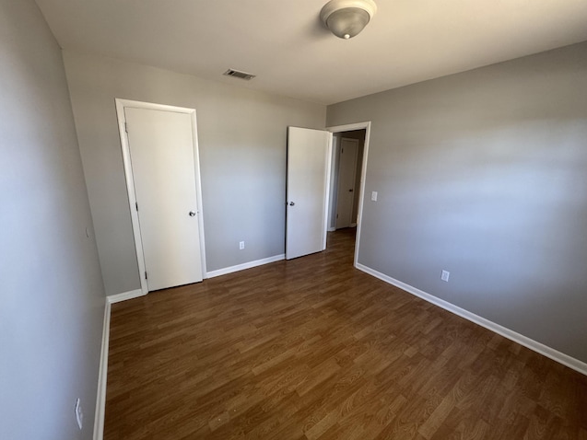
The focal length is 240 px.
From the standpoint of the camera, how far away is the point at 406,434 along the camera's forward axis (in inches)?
54.2

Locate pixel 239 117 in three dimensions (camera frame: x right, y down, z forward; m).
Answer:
(-0.67, -1.26, 2.93)

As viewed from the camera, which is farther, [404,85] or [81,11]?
[404,85]

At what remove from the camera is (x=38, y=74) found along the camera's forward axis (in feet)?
4.16

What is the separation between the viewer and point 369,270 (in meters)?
3.36

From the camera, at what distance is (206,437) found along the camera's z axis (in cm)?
132

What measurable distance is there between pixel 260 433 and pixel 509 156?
2.76m

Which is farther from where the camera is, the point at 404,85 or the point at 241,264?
the point at 241,264

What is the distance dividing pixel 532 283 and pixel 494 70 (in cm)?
185

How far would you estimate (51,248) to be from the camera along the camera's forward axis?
1.08 m

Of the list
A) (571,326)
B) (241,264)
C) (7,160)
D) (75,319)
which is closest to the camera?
(7,160)

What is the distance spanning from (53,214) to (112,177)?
1.31m

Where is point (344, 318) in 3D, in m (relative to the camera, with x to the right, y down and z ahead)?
(0.50, 0.99, 2.37)

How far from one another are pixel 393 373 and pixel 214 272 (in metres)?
2.30

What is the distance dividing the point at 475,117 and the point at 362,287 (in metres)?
2.12

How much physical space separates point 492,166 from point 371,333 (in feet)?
6.08

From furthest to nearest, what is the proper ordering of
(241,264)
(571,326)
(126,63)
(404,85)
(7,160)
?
(241,264) → (404,85) → (126,63) → (571,326) → (7,160)

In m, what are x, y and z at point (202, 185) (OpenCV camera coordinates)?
(-1.08, -0.41, 2.82)

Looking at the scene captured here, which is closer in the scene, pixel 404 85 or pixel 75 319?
pixel 75 319

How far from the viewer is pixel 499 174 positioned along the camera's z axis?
6.84ft

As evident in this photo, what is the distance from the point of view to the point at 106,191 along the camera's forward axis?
2311 mm

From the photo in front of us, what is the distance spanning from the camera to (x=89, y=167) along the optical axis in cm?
221

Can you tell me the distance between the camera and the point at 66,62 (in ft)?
6.53
